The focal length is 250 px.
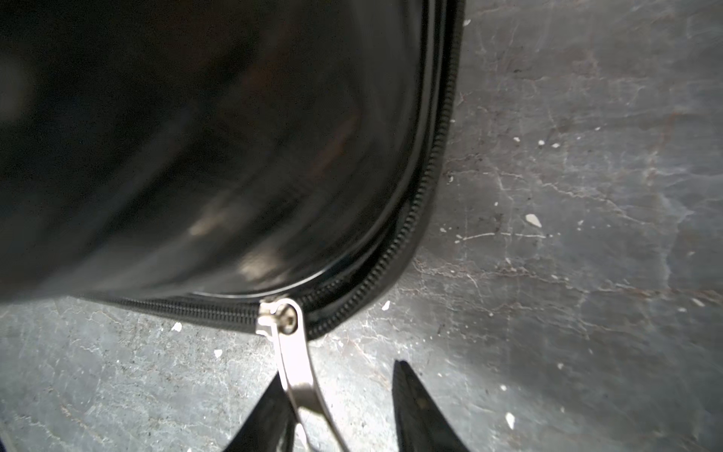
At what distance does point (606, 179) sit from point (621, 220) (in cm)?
2.3

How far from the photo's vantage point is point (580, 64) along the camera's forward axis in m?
0.159

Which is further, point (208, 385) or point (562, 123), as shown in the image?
point (208, 385)

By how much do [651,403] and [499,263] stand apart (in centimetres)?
8.6

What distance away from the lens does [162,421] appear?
210mm

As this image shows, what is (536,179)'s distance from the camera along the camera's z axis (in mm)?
155

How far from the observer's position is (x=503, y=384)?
14.1 cm

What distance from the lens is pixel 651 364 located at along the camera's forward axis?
0.407 ft

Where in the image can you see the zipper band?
(435, 175)

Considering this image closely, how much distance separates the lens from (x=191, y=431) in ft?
0.656

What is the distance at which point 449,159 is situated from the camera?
0.572 ft

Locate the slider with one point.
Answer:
[274,315]

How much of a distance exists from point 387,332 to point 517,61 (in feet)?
0.630

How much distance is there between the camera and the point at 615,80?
151 millimetres

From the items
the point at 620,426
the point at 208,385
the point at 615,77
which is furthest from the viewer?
the point at 208,385

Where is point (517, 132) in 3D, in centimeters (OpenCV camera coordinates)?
(10.9, -5.7, 16.4)

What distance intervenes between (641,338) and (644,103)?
0.121 m

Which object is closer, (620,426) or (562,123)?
(620,426)

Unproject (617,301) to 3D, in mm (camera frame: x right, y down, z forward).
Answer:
(140, 37, 132)
